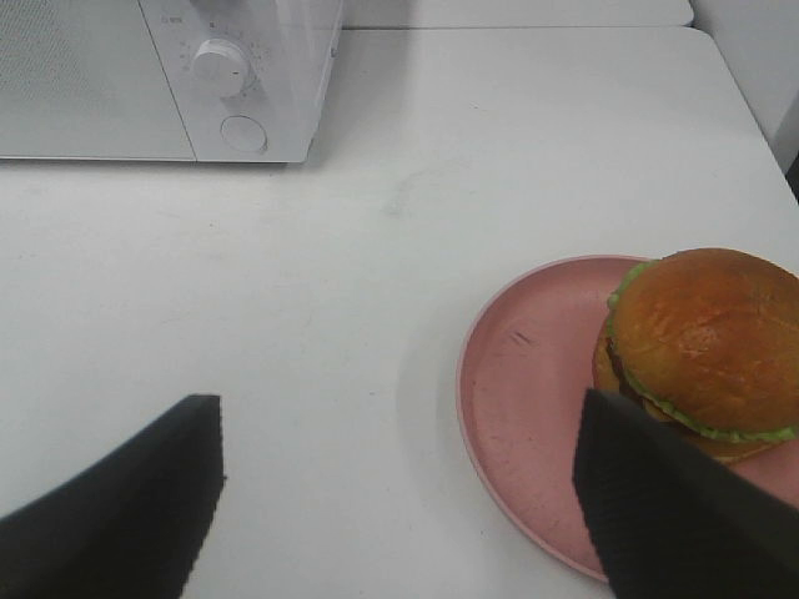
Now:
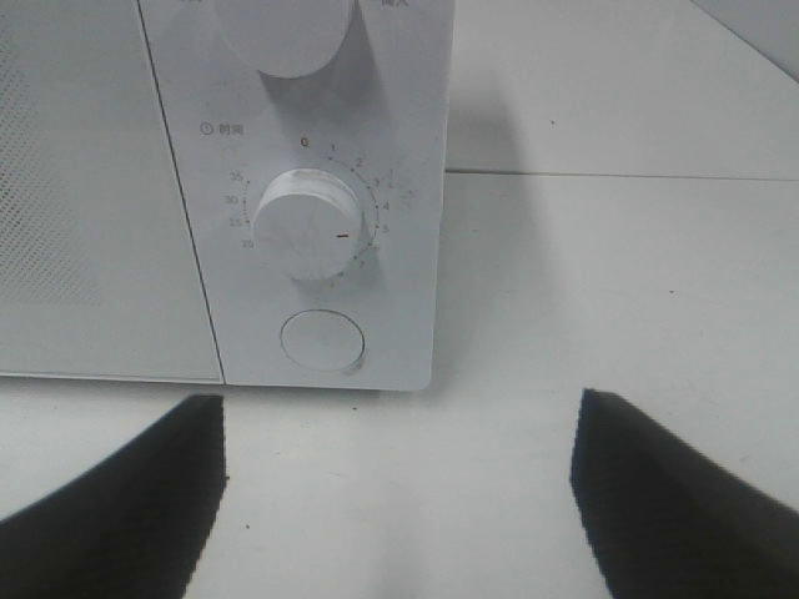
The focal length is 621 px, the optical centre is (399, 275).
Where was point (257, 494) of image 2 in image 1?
[216, 213]
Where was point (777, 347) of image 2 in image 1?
[525, 139]
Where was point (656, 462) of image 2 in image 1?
on the gripper
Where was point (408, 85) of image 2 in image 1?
out of view
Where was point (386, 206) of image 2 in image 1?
[259, 57]
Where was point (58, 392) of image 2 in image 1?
[108, 169]
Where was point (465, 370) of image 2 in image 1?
[336, 155]
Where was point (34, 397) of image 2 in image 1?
[96, 172]
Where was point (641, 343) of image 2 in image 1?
[444, 139]
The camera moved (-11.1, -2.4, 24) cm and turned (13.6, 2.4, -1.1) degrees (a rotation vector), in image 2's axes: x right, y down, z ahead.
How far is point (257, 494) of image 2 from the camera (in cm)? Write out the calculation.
Same point in image 1: (216, 213)
Lens distortion: small
Corrected for the turn = (216, 213) rotated by (-13.6, -2.4, 1.1) degrees = (186, 357)
Disparity in y = 357 - 494 = -137 px
Pixels from centre = 357 - 275 = 82 px
Depth = (focal length × move down - pixels from centre × move ahead) / disparity = (621 × (-2.4) - 82 × 24) / (-137) = (-1490.4 - 1968) / (-137) = -3458.4 / (-137) = 25.2 cm
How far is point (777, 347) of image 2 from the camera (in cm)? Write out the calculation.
Same point in image 1: (525, 139)
Lens distortion: small
Corrected for the turn = (525, 139) rotated by (-13.6, -2.4, 1.1) degrees = (497, 291)
Disparity in x = 497 - 777 = -280 px
Pixels from centre = 497 - 399 = 98 px
Depth = (focal length × move right - pixels from centre × move ahead) / disparity = (621 × (-11.1) - 98 × 24) / (-280) = (-6893.1 - 2352) / (-280) = -9245.1 / (-280) = 33.0 cm
